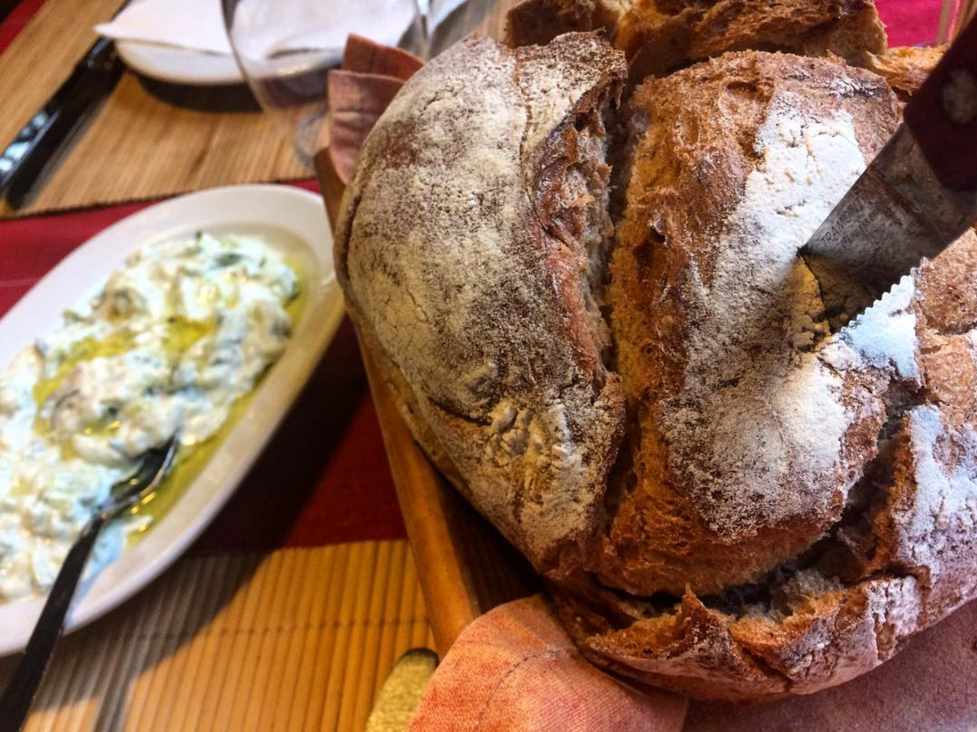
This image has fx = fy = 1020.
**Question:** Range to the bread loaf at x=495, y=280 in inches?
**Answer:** It's 12.4 inches away.

